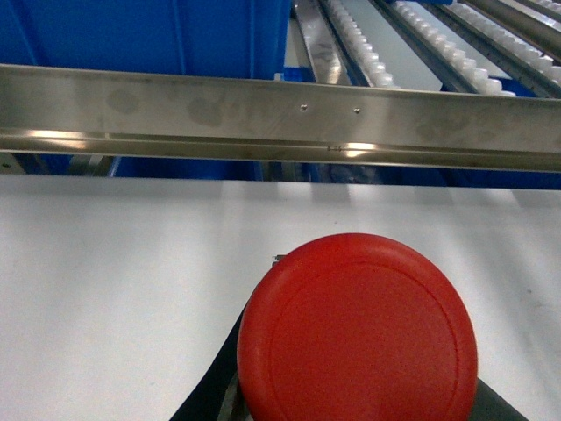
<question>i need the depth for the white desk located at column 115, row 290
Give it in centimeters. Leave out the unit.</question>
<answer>39.0</answer>
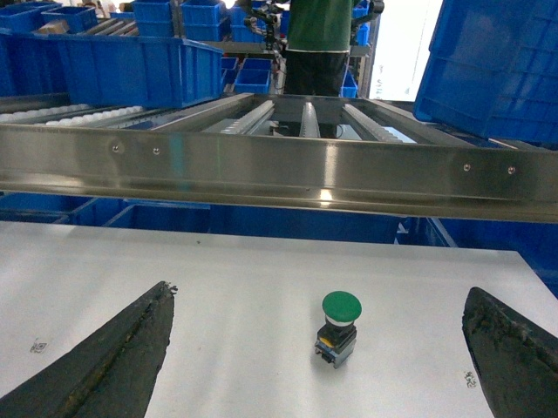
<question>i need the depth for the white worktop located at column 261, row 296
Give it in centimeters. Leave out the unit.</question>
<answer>45.0</answer>
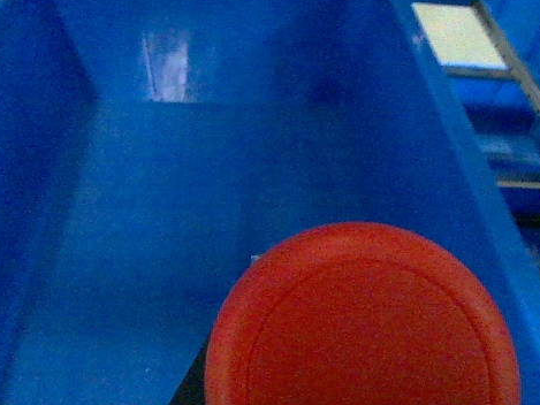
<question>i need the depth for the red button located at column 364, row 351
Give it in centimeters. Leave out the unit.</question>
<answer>6.2</answer>
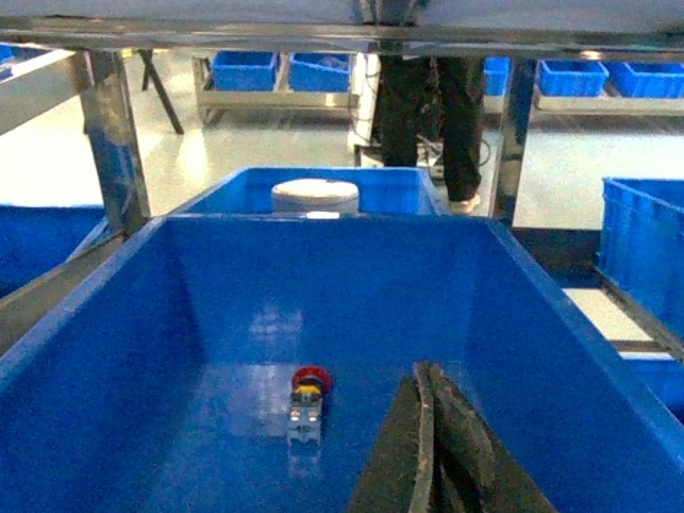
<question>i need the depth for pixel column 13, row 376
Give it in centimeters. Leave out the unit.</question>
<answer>33.6</answer>
